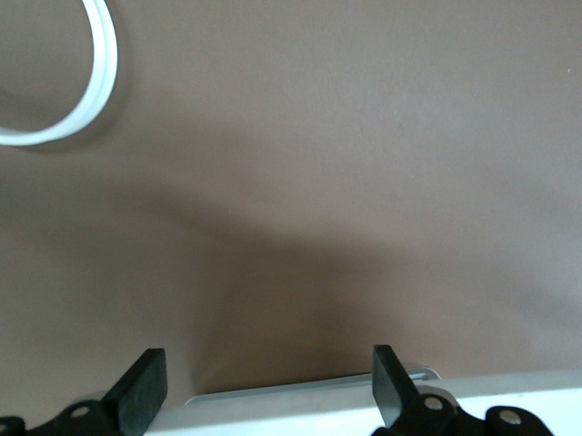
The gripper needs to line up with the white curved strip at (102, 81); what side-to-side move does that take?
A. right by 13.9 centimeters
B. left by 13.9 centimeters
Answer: B.
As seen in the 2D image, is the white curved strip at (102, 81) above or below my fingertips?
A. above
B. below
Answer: A.
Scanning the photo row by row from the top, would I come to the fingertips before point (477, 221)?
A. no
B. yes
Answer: A.
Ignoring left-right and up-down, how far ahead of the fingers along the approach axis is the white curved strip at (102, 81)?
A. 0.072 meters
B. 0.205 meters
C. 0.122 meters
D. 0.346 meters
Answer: C.
